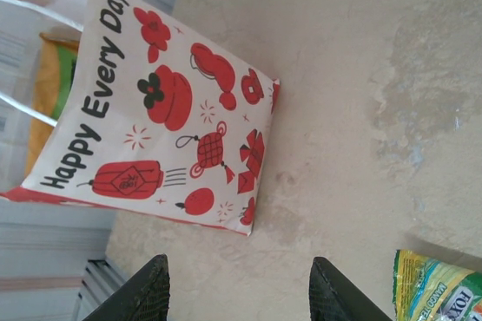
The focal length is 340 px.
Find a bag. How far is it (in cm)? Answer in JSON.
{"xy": [159, 134], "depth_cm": 29.5}
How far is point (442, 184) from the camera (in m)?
0.29
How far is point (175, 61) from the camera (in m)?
0.31
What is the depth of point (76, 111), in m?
0.24
